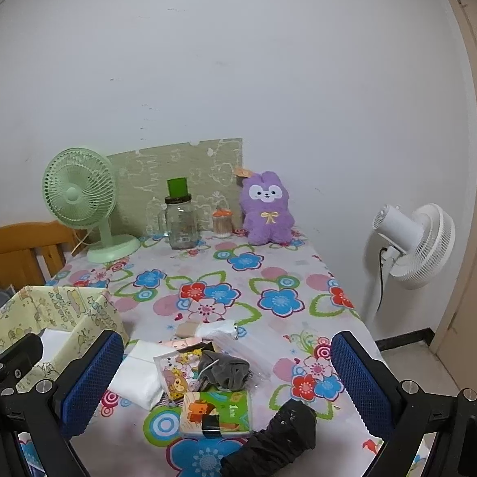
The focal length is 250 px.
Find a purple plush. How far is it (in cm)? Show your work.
Position in the image: (265, 198)
Edges: (243, 211), (288, 205)
Apparent span = √((288 - 243)² + (211 - 205)²) = 45 px
Physical span ≈ 12.3 cm
Distance from the camera = focal length · physical span / apparent span = 250 · 12.3 / 45 = 68.3 cm
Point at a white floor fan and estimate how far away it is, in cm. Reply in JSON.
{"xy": [423, 238], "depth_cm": 56.9}
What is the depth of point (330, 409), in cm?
22.9
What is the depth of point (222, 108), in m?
0.636
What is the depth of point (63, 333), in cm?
35.3
